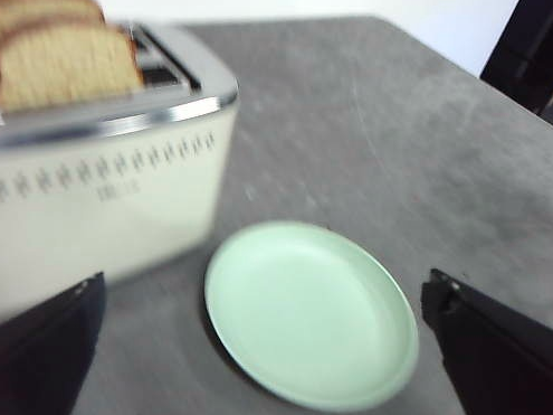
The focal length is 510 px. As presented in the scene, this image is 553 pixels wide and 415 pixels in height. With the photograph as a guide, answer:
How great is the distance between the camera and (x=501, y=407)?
4.13 inches

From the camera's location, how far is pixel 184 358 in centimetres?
43.3

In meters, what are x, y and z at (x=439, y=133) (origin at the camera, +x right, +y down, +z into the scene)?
(0.269, -0.122, 0.838)

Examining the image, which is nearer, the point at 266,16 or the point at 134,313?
the point at 134,313

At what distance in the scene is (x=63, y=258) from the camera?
397 millimetres

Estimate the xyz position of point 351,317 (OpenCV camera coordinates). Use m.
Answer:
(0.073, 0.107, 0.504)

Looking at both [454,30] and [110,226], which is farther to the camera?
[454,30]

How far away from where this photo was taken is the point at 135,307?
45.9cm

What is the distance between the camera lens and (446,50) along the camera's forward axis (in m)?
1.540

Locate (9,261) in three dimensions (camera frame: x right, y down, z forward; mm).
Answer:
(-194, 39, 369)

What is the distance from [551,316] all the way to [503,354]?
0.549 meters

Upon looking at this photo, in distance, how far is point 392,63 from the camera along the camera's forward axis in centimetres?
101.5

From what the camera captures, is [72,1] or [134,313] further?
[134,313]

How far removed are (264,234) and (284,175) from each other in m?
0.135

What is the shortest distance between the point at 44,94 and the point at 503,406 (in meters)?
0.337

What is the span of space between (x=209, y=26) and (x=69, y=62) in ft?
2.090

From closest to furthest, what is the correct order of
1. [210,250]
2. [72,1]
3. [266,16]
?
[72,1] → [210,250] → [266,16]

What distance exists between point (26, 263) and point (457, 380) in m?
0.343

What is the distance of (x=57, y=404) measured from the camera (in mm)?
108

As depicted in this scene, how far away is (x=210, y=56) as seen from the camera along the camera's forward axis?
0.447 metres

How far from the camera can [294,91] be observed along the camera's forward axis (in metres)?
0.831

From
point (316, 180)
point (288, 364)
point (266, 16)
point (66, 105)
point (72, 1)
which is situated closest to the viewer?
point (66, 105)

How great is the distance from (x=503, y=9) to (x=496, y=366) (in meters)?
1.730
